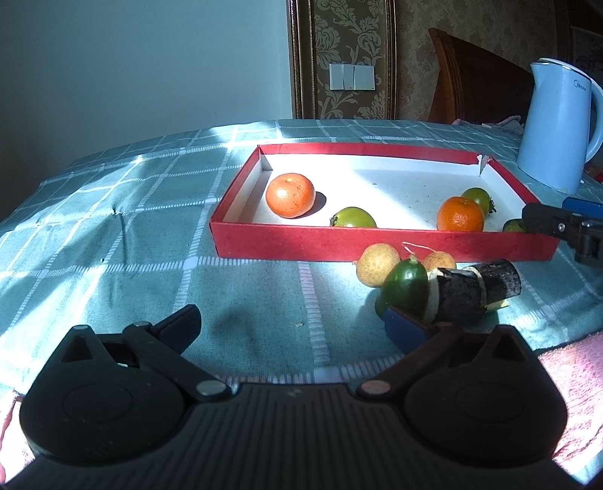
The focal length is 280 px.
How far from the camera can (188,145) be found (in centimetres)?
50.2

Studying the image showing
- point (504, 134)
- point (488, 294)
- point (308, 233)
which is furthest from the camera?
point (504, 134)

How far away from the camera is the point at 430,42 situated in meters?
0.863

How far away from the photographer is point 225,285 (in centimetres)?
19.3

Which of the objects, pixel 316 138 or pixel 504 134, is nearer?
pixel 316 138

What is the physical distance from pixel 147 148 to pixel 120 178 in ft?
0.542

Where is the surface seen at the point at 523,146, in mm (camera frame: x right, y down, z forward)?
(431, -172, 373)

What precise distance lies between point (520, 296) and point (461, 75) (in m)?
1.136

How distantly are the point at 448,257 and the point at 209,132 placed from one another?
1.817ft

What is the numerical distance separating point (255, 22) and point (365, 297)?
83.6 centimetres

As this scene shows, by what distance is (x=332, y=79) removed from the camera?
784 millimetres

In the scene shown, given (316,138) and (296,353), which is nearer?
(296,353)

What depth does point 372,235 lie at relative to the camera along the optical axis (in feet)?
0.605

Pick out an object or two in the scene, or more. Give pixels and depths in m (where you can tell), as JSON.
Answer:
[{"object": "pink towel", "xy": [565, 369]}, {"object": "dark cane stub", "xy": [479, 290], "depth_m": 0.135}, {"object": "red tray", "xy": [302, 241], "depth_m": 0.196}]

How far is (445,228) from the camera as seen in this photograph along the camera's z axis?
20.9cm

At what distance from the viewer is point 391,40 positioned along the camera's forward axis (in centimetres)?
76.8

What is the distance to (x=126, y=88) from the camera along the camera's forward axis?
645mm

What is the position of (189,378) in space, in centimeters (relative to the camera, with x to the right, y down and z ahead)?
(-2.6, 3.6, 6.2)
